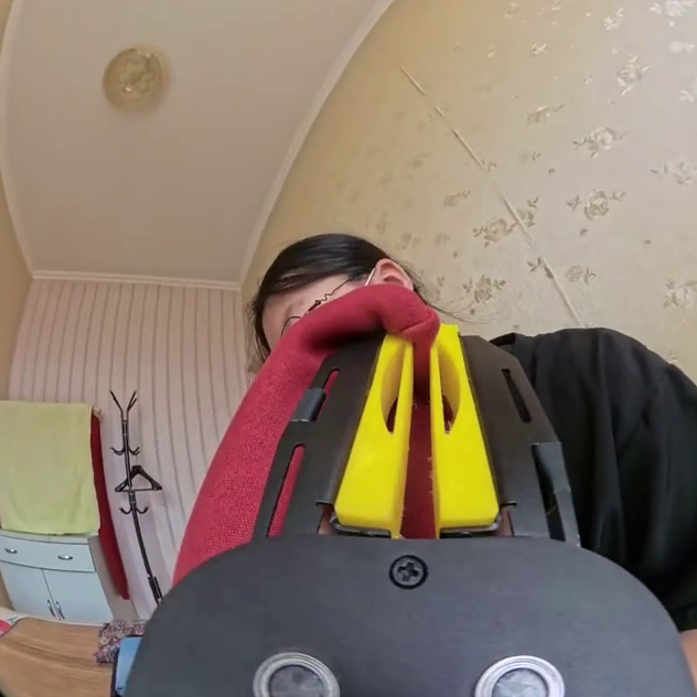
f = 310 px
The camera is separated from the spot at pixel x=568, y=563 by 4.0 cm.
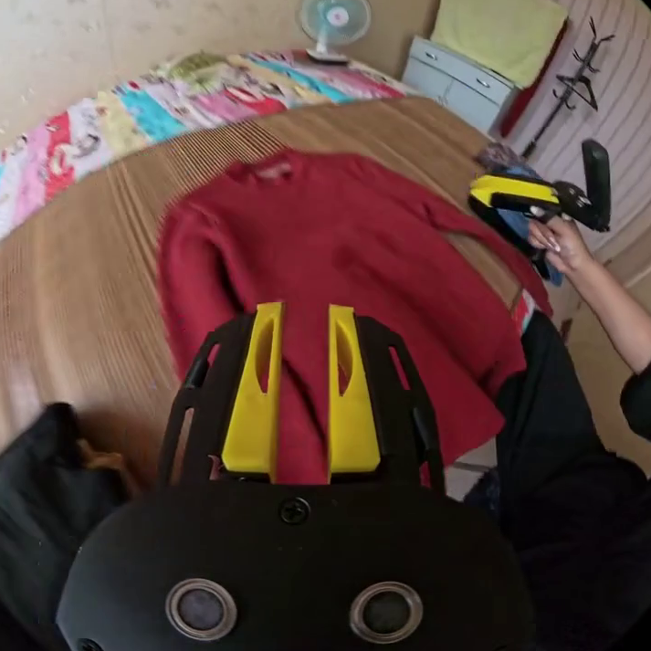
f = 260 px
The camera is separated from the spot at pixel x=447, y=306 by 40.5 cm.
